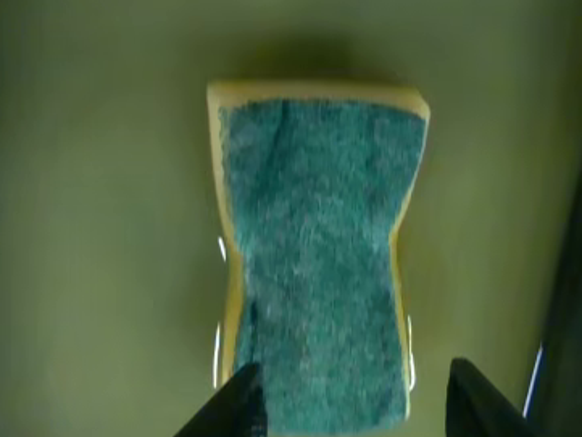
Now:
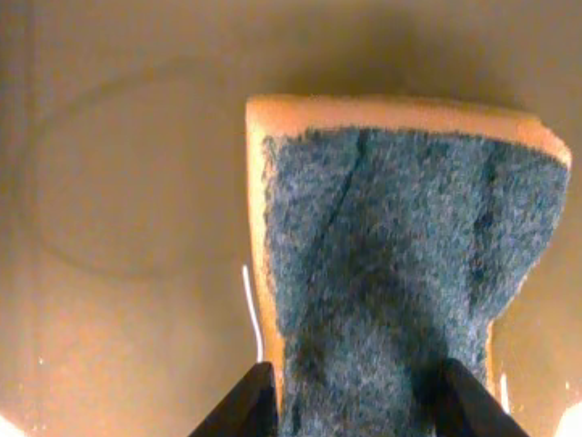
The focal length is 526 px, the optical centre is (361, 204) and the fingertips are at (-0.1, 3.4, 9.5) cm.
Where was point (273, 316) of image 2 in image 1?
[232, 235]
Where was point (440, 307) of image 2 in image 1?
[346, 219]
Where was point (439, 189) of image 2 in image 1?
[337, 139]
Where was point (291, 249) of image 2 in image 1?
[241, 183]
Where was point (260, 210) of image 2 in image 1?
[219, 159]
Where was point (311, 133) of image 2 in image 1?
[251, 103]
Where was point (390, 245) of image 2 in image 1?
[308, 178]
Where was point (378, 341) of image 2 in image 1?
[303, 245]
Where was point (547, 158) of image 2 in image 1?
[409, 114]
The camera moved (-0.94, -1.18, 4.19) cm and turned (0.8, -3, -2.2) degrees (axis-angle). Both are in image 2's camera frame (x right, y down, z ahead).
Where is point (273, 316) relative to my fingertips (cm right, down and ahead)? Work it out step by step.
Same point in image 1: (232, 235)
Lens distortion: small
Corrected for the turn = (232, 235) rotated by (-0.8, 3, 2.2) degrees = (260, 238)
Disparity in y = 238 - 316 = -78 px
Pixels from centre = 238 - 204 = 34 px
Depth = (focal length * move down - pixels from centre * move ahead) / disparity = (526 * (-1.18) - 34 * 4.19) / (-78) = (-620.68 - 142.46) / (-78) = -763.14 / (-78) = 9.8 cm
Right of the camera = (x - centre x) * depth / focal length = (273 - 361) * 9.8 / 526 = -1.6 cm
Down from the camera = (y - centre y) * depth / focal length = (316 - 204) * 9.8 / 526 = 2.1 cm
Offset = (right, down, depth) - fingertips = (-1.6, 2.1, 9.8) - (-0.1, 3.4, 9.5) = (-1.5, -1.3, 0.3) cm
Between the fingers? maybe
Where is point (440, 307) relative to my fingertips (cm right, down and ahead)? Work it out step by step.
Same point in image 1: (346, 219)
Lens distortion: small
Corrected for the turn = (346, 219) rotated by (-0.8, 3, 2.2) degrees = (373, 226)
Disparity in y = 226 - 307 = -81 px
Pixels from centre = 226 - 204 = 22 px
Depth = (focal length * move down - pixels from centre * move ahead) / disparity = (526 * (-1.18) - 22 * 4.19) / (-81) = (-620.68 - 92.18) / (-81) = -712.86 / (-81) = 8.8 cm
Right of the camera = (x - centre x) * depth / focal length = (440 - 361) * 8.8 / 526 = 1.3 cm
Down from the camera = (y - centre y) * depth / focal length = (307 - 204) * 8.8 / 526 = 1.7 cm
Offset = (right, down, depth) - fingertips = (1.3, 1.7, 8.8) - (-0.1, 3.4, 9.5) = (1.4, -1.7, -0.7) cm
Between the fingers? no
